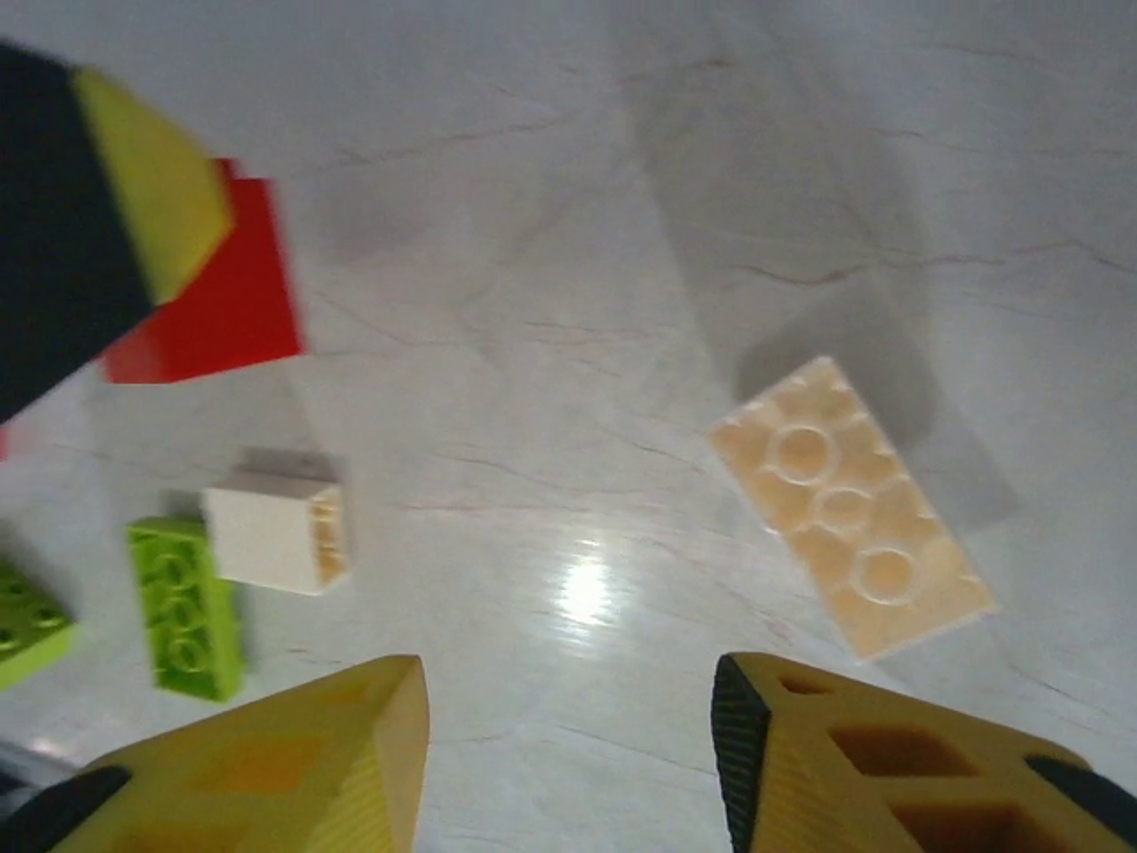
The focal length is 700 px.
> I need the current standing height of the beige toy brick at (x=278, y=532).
Approx. 1.6 centimetres
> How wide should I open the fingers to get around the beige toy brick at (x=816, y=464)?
Approx. 2.9 centimetres
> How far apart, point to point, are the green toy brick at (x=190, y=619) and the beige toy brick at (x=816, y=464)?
Approx. 21.1 centimetres
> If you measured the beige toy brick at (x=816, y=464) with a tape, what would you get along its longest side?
Approx. 6.3 centimetres
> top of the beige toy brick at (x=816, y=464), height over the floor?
Approx. 2.3 centimetres
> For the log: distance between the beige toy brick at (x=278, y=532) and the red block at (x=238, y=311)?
Approx. 8.6 centimetres
